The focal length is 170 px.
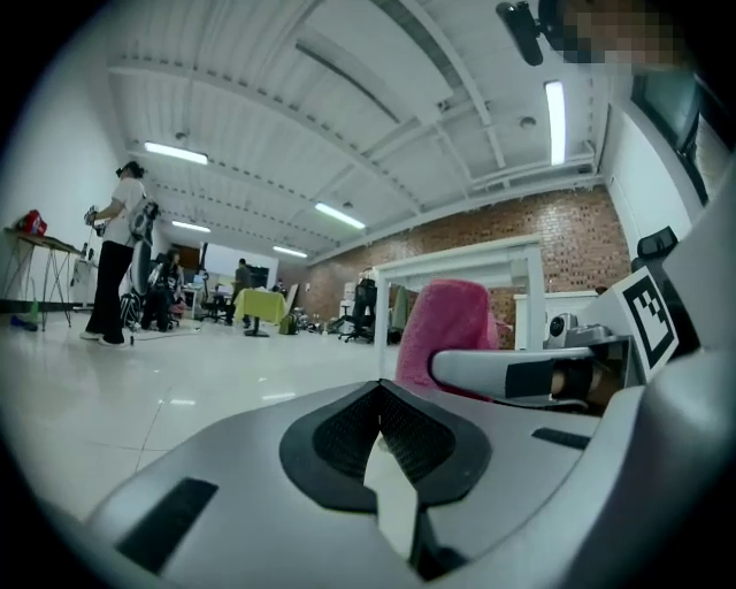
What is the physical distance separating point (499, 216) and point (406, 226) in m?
1.869

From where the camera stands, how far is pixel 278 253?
5.665m

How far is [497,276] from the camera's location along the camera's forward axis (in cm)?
61.2

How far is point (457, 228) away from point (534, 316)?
2.896 meters

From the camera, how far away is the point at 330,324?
4101mm

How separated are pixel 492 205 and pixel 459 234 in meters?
0.775

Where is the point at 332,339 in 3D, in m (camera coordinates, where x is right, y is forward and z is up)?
(-0.757, 3.079, -0.810)

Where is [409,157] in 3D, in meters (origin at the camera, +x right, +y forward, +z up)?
(0.544, 2.244, 2.133)

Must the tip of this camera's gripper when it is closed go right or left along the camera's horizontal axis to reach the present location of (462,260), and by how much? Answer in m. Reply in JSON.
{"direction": "right", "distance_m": 0.361}

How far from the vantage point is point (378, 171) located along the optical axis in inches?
99.21

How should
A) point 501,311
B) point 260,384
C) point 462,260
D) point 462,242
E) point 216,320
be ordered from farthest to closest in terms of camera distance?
point 216,320, point 462,242, point 501,311, point 260,384, point 462,260

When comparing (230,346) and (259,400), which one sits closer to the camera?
(259,400)

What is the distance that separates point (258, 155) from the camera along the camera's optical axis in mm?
2102

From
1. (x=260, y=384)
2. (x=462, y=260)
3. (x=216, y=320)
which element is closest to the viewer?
(x=462, y=260)

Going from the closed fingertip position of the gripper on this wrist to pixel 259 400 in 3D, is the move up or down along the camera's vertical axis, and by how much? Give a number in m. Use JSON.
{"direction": "down", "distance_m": 0.473}

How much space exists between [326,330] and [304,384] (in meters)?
2.579

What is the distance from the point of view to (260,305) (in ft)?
7.902

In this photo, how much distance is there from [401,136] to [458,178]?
1.037 metres

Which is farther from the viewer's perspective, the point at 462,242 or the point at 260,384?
the point at 462,242

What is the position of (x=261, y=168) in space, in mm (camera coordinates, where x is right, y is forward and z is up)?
(-2024, 2399, 2284)

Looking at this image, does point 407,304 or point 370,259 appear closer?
point 407,304

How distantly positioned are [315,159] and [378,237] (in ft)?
7.493

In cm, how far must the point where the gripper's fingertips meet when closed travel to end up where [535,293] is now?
65.4

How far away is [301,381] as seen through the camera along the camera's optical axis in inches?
41.34

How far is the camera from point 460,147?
6.196ft

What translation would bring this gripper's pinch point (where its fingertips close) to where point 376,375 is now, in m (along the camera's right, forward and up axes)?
(0.004, 0.805, -0.390)

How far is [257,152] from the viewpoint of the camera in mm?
2031
